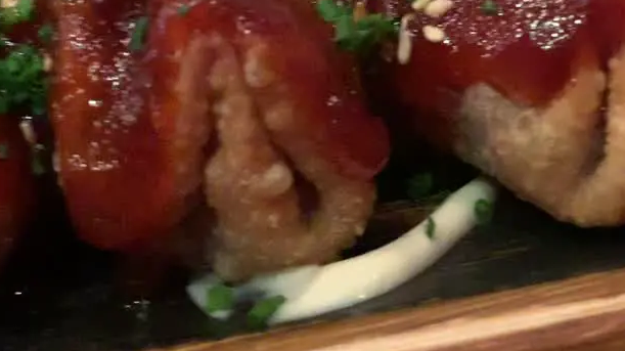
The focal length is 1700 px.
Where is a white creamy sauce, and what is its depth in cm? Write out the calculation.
Position in the image: (362, 267)
Edges: (215, 317), (493, 200)
Size in pixels = √((493 - 215)² + (317 - 200)²) = 302 px
Actual size ≈ 4.1 cm
Depth = focal length · actual size / size in pixels = 1700 · 4.1 / 302 = 23.1 cm
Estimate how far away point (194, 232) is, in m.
0.233
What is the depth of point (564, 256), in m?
0.235
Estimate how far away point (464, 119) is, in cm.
24.1
